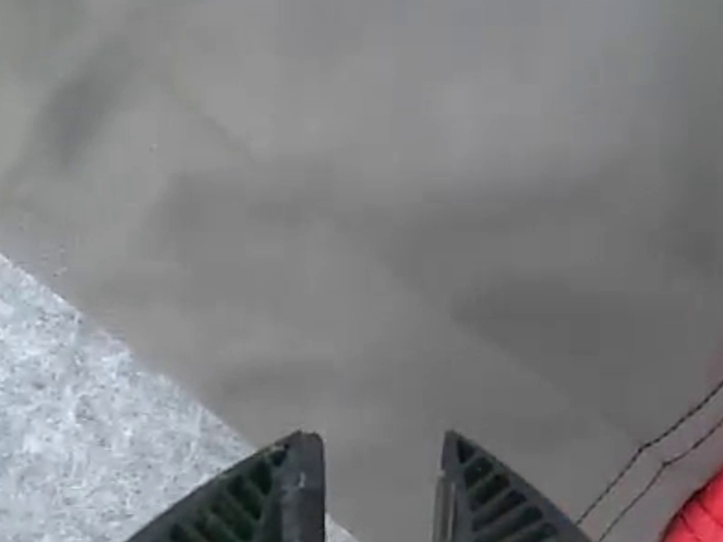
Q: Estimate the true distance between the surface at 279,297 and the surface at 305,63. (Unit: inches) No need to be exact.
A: 2 in
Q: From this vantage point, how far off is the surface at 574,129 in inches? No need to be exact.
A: 7 in
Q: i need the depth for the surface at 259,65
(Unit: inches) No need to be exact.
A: 7 in
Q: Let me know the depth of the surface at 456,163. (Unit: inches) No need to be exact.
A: 7 in
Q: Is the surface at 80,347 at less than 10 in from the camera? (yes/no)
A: yes
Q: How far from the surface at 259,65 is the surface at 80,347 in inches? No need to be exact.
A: 3 in
